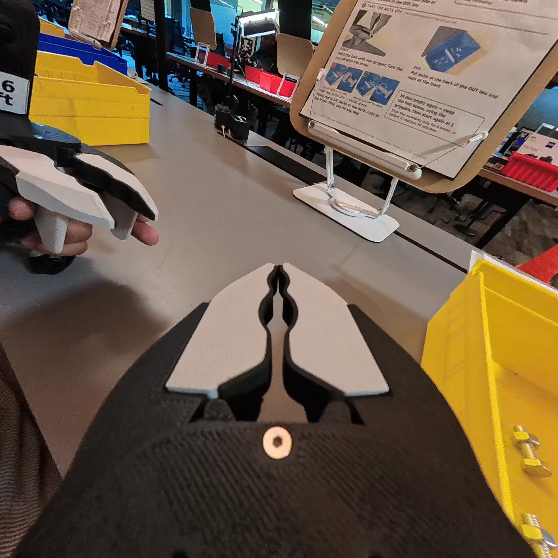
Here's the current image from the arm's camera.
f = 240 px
farther from viewpoint pixel <101, 116> vs pixel <419, 113>	pixel <101, 116>
pixel <192, 245> distance from pixel <419, 113>	38.6 centimeters
depth reading for pixel <35, 498>	17.6 centimeters
estimated depth of pixel <192, 245>	32.2 centimeters
depth gap pixel <285, 128> vs pixel <530, 70>	171.0 centimeters
sensor-to-pixel <480, 177> distance	140.2 centimeters
true distance pixel <285, 128> to pixel <480, 177>	145.8 centimeters
